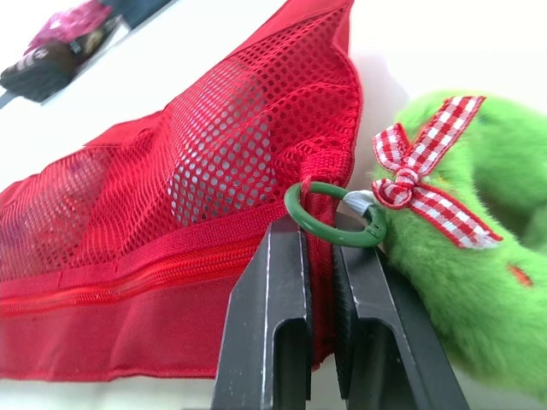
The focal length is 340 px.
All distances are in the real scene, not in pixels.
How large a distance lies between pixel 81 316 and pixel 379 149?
0.457ft

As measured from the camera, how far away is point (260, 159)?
11.6 centimetres

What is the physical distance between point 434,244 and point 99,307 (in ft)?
0.435

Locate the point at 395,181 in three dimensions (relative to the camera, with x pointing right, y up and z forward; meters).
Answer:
(0.026, 0.005, 0.072)

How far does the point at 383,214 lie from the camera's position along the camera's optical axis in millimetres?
76

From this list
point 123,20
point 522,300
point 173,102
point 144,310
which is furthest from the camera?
point 123,20

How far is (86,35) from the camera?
1.727ft

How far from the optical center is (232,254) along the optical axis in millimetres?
107

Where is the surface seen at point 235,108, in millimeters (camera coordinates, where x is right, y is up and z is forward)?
(-15, 37, 127)

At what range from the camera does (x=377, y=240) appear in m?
0.072

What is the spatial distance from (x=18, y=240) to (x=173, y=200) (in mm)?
129

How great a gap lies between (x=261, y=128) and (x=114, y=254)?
8.6 cm

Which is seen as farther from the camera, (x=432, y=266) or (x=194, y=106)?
(x=194, y=106)

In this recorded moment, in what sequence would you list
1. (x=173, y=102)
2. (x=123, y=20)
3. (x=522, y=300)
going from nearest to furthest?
(x=522, y=300) < (x=173, y=102) < (x=123, y=20)

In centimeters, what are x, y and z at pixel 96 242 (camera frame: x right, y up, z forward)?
(-8.6, -1.7, 15.9)

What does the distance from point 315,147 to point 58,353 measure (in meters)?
0.139

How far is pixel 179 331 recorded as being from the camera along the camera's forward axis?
0.360ft

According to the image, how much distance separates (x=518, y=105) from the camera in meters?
0.080

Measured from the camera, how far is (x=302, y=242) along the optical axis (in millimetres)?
74

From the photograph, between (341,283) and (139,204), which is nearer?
(341,283)

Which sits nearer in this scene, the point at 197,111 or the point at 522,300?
the point at 522,300

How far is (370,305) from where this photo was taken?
0.197ft
